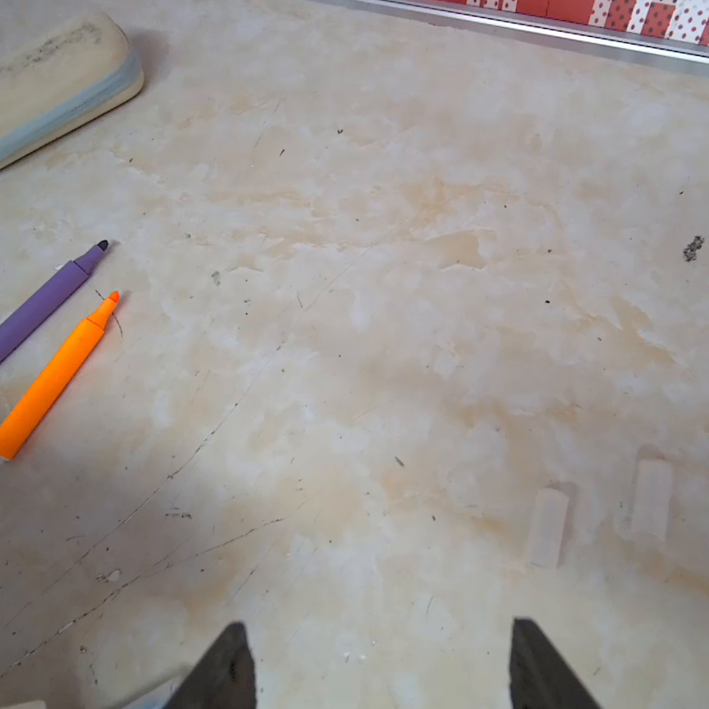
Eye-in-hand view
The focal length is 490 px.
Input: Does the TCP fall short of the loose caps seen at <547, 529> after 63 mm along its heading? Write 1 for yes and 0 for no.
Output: 1
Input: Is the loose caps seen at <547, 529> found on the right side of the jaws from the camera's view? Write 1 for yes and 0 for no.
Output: 1
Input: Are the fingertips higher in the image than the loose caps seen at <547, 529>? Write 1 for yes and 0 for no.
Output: 0
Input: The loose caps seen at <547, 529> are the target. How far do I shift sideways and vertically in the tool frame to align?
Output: right by 85 mm, then down by 91 mm
